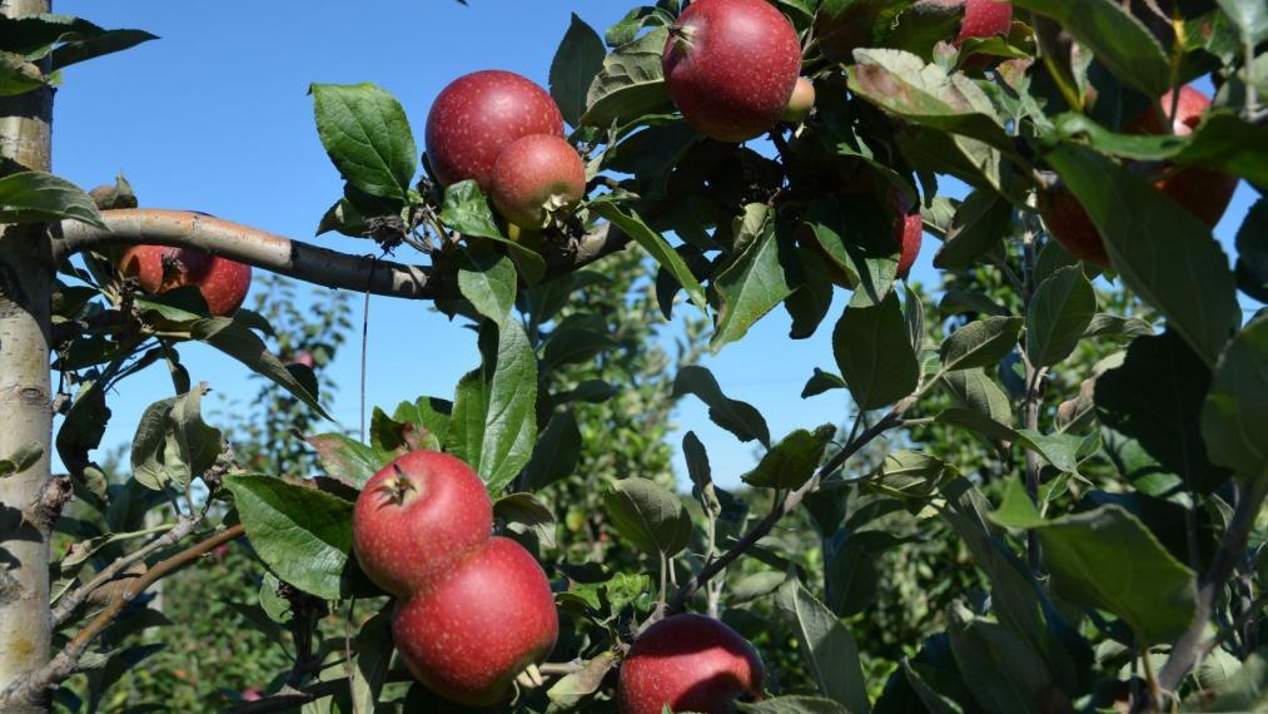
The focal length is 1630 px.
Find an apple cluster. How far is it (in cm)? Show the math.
Pixel: (452, 579)
Endpoints: (393, 462), (510, 693)
Apparent span = √((510 − 393)² + (693 − 462)²) = 259 px
True span ≈ 11.9 cm
Distance from the camera = focal length × true span / apparent span = 1630 × 11.9 / 259 = 74.9 cm
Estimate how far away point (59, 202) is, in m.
0.815
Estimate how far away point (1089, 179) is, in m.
0.596
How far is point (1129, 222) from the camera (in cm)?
60.4
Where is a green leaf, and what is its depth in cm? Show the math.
Pixel: (1157, 248)
Endpoints: (1070, 147), (1231, 335)
Apparent span = √((1231 − 1070)² + (335 − 147)²) = 248 px
True span ≈ 9.2 cm
Distance from the camera = focal length × true span / apparent span = 1630 × 9.2 / 248 = 60.5 cm
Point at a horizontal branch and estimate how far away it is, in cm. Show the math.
Pixel: (302, 253)
Endpoints: (64, 233), (616, 248)
Apparent span = √((616 − 64)² + (248 − 233)²) = 552 px
True span ≈ 29.5 cm
Distance from the camera = focal length × true span / apparent span = 1630 × 29.5 / 552 = 87.1 cm
